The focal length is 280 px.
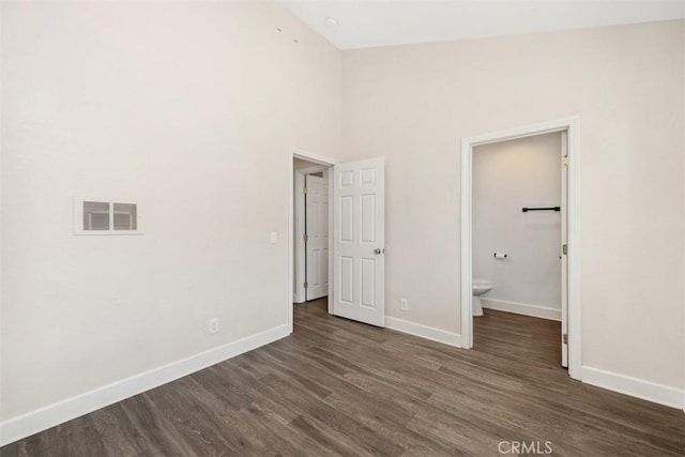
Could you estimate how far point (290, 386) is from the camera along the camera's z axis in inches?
82.6

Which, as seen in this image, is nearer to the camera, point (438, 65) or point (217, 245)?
point (217, 245)

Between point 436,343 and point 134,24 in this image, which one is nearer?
point 134,24

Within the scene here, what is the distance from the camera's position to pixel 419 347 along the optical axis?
2.77 m

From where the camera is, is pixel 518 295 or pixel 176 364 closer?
pixel 176 364

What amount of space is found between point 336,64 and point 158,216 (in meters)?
2.85

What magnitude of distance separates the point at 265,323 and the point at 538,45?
350cm

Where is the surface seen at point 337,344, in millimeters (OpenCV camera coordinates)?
(-48, 1155, 2844)

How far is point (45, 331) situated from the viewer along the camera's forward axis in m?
1.69

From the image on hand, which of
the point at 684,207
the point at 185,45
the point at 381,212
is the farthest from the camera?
the point at 381,212

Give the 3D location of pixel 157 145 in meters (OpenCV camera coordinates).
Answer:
(-1.38, -0.62, 2.13)

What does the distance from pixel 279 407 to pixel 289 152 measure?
91.9 inches

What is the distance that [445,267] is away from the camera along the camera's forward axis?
2895mm

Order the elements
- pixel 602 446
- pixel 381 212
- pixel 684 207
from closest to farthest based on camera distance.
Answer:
pixel 602 446 < pixel 684 207 < pixel 381 212

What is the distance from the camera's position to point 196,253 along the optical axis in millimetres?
2342

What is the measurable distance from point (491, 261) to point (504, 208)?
30.8 inches

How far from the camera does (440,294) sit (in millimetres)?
2932

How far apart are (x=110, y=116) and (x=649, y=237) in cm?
374

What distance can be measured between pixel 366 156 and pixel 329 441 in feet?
9.33

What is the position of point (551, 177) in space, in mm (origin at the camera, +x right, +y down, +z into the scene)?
(2657, -652, 3613)

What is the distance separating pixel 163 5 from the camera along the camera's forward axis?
7.01ft

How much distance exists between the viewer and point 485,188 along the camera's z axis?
4.13 meters

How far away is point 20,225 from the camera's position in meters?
1.60
